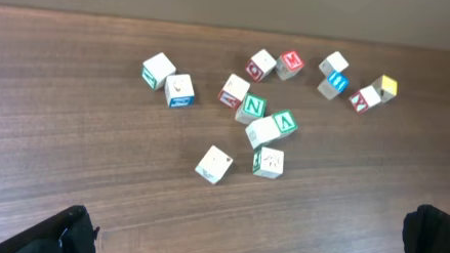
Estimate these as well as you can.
<question>Hey, if someone wanted to slide the blue-lettered cube at (178, 89) so it lines up with the gripper, would they push it right or left in the photo?</question>
<answer>Right</answer>
<question>If the gripper's fingertips can go 19 centimeters, is the pale wooden cube at (213, 166) close enough to reach in a straight line? True or false?</question>
<answer>False</answer>
<question>Image-space vertical direction needed to move the pale wooden cube at (213, 166) onto the blue-lettered cube at (178, 89): up or down?</question>
<answer>Up</answer>
